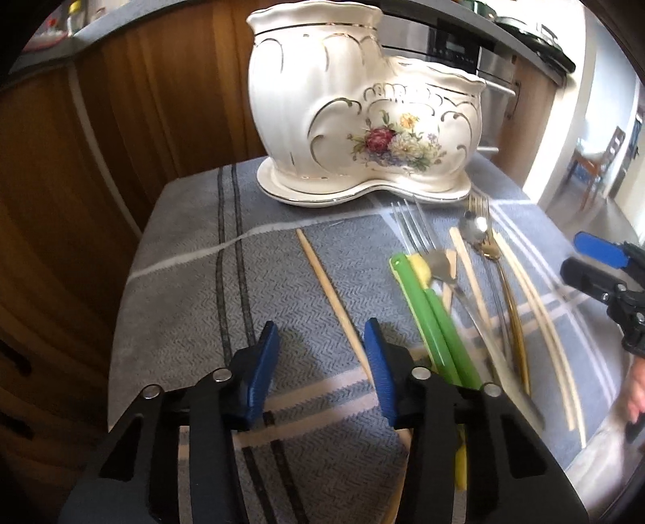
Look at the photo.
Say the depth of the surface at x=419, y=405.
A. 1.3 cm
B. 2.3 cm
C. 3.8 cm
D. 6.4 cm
D

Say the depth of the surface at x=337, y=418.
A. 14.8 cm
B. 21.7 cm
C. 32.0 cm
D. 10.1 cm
D

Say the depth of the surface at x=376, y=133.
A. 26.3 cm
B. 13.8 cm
B

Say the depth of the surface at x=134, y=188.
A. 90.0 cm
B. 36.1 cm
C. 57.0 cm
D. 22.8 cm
B

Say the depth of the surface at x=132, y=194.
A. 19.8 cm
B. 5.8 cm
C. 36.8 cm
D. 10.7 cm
C

